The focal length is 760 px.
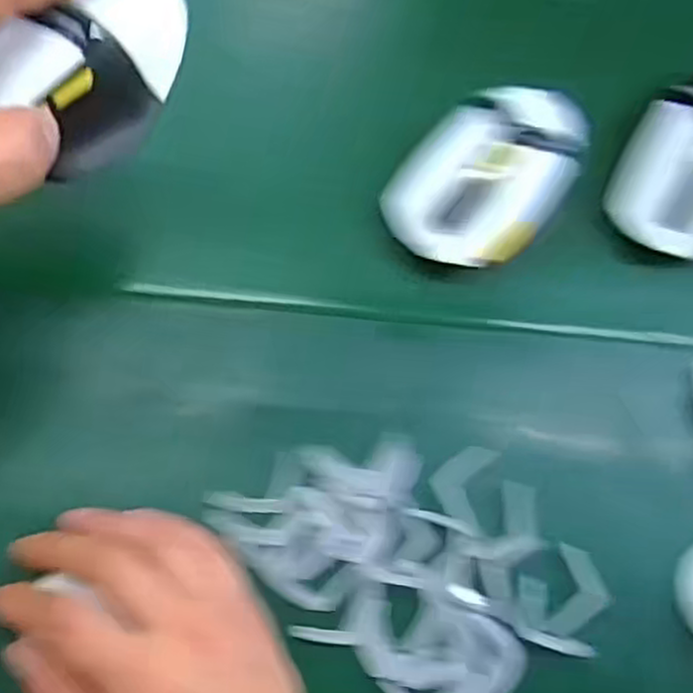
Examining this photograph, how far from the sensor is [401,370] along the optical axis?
1.388 ft

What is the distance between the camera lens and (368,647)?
36.7 centimetres

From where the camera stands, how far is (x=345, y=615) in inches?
14.52

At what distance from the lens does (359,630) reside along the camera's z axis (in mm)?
367

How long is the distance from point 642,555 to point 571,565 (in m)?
0.067

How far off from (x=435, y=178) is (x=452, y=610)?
22.3 cm

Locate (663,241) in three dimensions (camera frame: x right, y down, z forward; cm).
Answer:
(16.6, -4.9, 47.1)

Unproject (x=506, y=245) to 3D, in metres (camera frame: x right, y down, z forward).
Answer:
(0.078, -0.046, 0.434)

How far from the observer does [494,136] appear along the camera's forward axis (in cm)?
43.8

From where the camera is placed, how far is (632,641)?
1.564 ft

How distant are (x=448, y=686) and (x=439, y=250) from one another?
0.736 feet

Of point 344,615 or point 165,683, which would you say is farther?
point 344,615

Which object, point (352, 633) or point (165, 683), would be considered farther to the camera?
point (352, 633)

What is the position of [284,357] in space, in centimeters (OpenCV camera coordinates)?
(-3.5, 0.9, 41.7)

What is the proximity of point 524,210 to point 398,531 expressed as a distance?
0.576ft

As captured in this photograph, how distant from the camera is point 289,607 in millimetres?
364

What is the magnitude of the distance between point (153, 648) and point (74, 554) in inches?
2.47

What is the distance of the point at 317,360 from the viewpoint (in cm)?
41.6

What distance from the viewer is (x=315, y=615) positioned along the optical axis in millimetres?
365

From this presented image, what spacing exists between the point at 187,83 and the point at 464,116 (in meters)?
0.479
